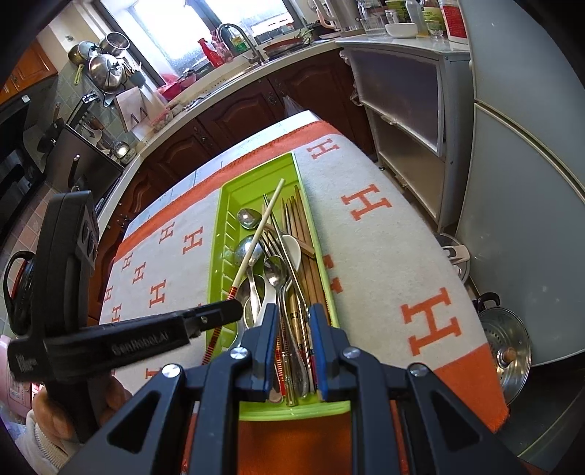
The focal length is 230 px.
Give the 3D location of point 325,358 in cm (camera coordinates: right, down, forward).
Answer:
(1.2, 4.1, 7.7)

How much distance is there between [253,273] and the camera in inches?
9.52

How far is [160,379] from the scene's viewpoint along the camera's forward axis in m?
0.060

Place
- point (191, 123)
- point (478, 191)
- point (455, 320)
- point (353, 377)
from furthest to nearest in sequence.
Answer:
point (191, 123) > point (478, 191) > point (455, 320) > point (353, 377)

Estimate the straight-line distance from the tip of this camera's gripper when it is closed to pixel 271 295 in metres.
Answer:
0.083

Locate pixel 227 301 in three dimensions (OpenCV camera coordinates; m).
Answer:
(-0.053, 0.040, 0.174)

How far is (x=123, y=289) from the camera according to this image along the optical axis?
15.67 inches

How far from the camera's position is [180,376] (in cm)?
6.4

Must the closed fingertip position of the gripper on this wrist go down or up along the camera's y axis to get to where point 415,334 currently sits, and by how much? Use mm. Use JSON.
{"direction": "down", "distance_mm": 31}

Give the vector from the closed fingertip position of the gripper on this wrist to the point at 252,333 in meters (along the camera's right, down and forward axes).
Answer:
(-0.020, 0.001, -0.031)

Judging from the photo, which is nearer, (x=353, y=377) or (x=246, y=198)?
(x=353, y=377)

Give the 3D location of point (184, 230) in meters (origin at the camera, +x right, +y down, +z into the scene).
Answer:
(-0.205, -0.040, 0.385)

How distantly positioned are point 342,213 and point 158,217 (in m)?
0.460

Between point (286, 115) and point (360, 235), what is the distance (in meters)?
0.908

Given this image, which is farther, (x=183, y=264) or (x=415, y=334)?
(x=183, y=264)

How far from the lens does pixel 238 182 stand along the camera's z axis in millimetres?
311

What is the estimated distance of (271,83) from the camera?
2.536 ft

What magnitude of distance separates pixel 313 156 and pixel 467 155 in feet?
1.611

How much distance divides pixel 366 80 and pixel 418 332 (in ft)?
3.106

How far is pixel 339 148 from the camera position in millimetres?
322

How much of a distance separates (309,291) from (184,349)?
17.9cm

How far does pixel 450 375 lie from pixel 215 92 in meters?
1.196

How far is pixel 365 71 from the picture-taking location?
63.8 cm

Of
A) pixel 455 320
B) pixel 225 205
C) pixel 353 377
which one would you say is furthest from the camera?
pixel 225 205

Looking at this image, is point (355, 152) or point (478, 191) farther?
point (478, 191)

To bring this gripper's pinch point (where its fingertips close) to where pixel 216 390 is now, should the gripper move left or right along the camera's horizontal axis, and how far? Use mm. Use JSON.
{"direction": "left", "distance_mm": 25}

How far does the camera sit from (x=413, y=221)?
0.209 m
